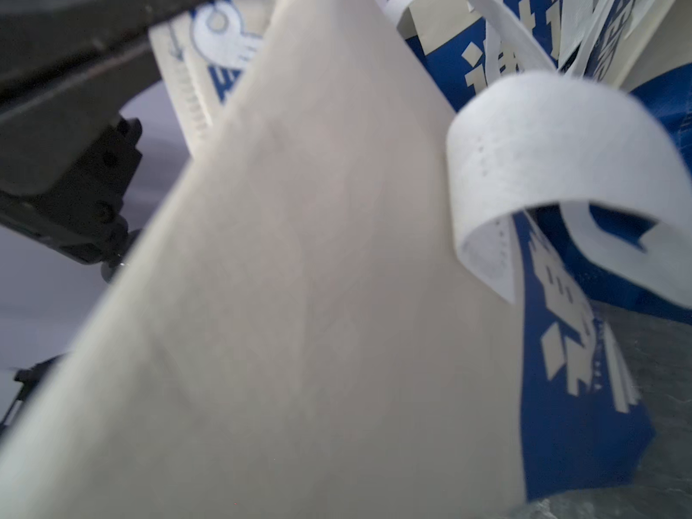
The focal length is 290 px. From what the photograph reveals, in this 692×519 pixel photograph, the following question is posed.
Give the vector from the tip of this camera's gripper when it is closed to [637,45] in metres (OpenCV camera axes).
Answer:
(0.116, -0.132, 0.017)

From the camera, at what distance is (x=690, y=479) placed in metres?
0.17

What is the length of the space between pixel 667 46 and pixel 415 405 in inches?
7.20

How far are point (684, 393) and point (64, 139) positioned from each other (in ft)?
1.15

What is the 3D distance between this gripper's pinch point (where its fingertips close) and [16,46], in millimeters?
118

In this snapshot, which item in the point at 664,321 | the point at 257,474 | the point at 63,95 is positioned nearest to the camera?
the point at 257,474

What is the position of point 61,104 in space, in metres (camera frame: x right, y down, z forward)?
(-0.066, -0.034, 0.071)

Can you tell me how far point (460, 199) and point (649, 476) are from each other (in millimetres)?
259

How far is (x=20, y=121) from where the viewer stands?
0.07 metres

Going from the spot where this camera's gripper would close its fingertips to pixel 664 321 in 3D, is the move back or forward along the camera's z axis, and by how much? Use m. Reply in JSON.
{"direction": "forward", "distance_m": 0.121}

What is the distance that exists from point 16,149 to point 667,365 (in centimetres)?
35.8

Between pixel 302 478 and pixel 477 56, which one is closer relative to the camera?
pixel 302 478

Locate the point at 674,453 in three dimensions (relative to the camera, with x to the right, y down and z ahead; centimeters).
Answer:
(21.6, 11.9, 18.3)

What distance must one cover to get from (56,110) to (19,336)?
0.72 metres

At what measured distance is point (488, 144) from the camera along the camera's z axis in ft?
0.18

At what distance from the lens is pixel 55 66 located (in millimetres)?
65

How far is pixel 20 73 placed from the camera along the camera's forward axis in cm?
6.4

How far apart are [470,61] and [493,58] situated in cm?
1.9

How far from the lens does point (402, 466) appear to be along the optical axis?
0.06m

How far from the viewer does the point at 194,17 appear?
62 millimetres

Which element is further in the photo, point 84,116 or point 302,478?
point 84,116

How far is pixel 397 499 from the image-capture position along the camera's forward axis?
60mm

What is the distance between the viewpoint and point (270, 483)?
4.9cm

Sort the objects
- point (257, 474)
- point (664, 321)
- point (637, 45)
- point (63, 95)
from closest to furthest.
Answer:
point (257, 474)
point (63, 95)
point (637, 45)
point (664, 321)

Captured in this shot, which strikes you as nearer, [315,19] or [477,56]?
[315,19]

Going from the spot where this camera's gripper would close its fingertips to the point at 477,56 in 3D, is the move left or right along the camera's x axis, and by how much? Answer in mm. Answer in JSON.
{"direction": "right", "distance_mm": 100}

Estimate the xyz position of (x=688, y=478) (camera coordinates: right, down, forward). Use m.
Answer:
(0.216, 0.129, 0.176)
